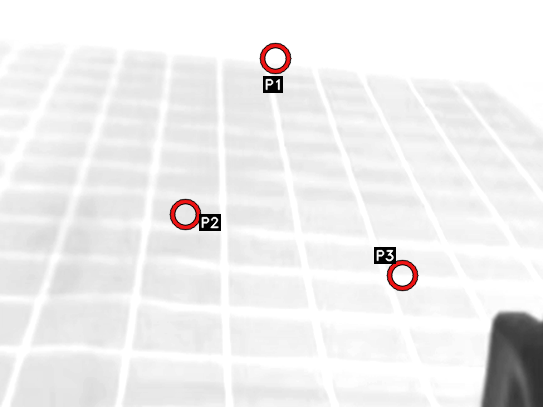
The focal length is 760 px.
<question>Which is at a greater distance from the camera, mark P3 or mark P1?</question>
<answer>mark P1</answer>
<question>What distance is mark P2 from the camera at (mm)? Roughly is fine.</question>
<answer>481 millimetres</answer>
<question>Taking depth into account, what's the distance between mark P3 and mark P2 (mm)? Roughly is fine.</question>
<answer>139 millimetres</answer>
